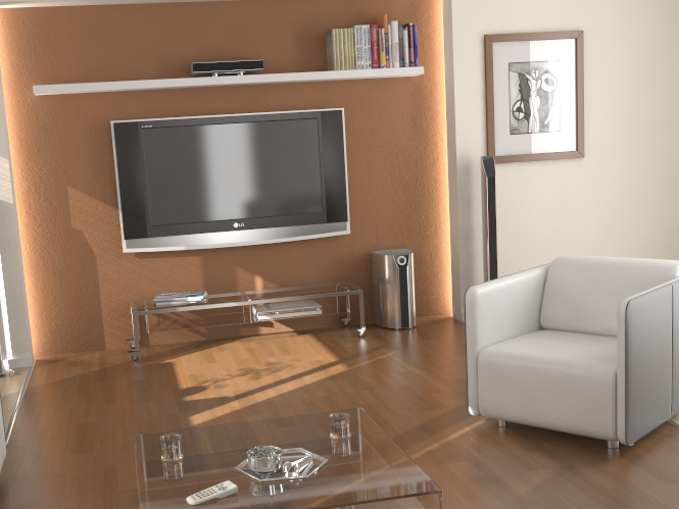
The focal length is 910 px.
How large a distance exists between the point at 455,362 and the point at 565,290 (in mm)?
1120

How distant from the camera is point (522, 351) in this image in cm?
402

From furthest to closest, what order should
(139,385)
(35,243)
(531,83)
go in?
1. (531,83)
2. (35,243)
3. (139,385)

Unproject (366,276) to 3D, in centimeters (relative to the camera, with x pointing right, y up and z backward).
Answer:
(19, -17, -661)

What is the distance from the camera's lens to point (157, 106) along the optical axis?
6.11 meters

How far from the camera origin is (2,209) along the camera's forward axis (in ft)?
18.7

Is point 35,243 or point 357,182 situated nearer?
point 35,243

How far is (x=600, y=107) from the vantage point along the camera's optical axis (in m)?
6.64

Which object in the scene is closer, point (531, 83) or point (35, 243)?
point (35, 243)

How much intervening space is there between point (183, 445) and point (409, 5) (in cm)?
418

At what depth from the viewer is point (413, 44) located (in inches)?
249

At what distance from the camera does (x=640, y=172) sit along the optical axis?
678 cm

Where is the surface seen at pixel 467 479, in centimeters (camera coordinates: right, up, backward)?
(50, -89, -357)

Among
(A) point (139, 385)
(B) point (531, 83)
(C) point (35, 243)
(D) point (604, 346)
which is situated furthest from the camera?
(B) point (531, 83)

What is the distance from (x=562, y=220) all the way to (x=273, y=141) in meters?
2.18

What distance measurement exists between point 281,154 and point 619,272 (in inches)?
107

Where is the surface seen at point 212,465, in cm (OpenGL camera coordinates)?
(-43, -71, -301)

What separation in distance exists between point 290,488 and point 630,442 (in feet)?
5.37

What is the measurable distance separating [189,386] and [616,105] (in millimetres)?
3707

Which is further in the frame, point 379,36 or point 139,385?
point 379,36

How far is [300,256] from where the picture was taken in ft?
21.2

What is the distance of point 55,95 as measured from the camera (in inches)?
234

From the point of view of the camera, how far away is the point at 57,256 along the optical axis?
605 cm
